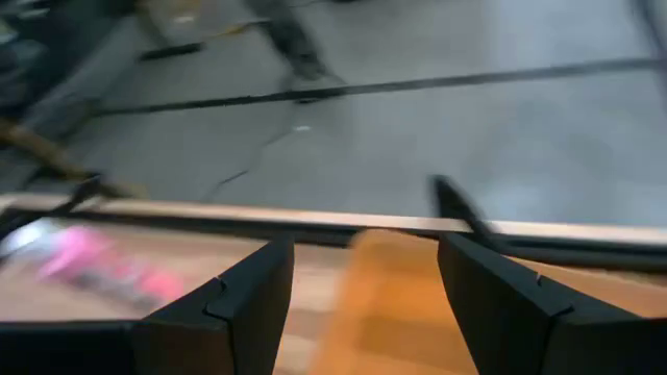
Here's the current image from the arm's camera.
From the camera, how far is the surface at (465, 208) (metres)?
Roughly 0.307 m from the viewpoint.

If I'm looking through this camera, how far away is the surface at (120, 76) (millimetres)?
2981 mm.

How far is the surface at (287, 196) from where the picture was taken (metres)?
Depth: 1.594 m.

